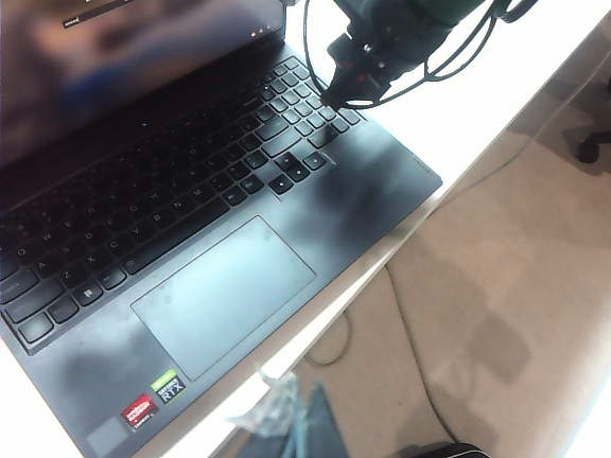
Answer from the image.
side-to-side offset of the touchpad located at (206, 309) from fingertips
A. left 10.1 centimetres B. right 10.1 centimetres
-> A
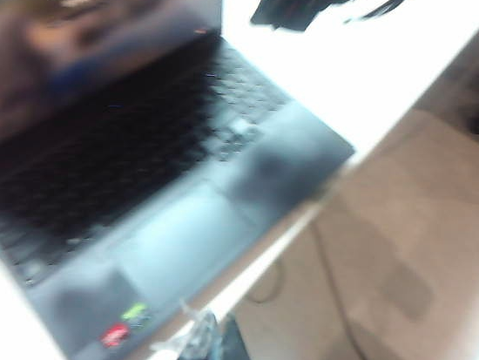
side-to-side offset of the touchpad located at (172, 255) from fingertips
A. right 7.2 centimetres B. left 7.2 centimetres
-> B
